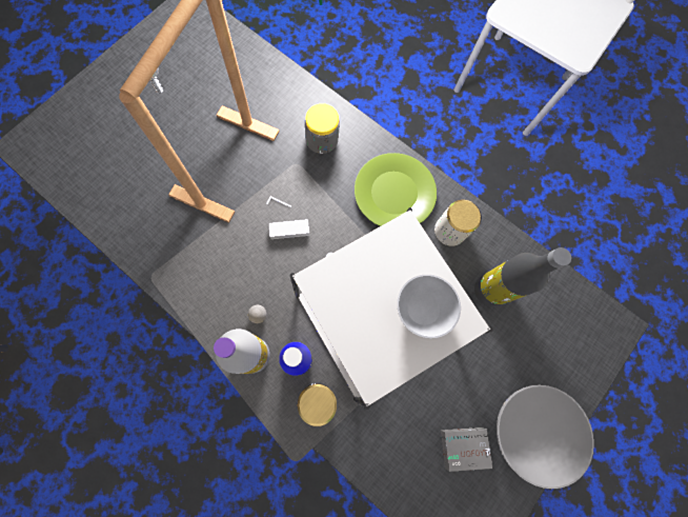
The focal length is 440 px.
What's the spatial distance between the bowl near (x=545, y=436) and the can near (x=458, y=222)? 47.7 cm
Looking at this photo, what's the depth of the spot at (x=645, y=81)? 218.7 cm
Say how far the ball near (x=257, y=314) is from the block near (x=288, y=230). 20.4 cm
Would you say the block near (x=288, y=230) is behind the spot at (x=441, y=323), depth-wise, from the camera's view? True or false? true
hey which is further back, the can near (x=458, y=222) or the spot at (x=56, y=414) the spot at (x=56, y=414)
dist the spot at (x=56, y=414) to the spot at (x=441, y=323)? 162.6 cm
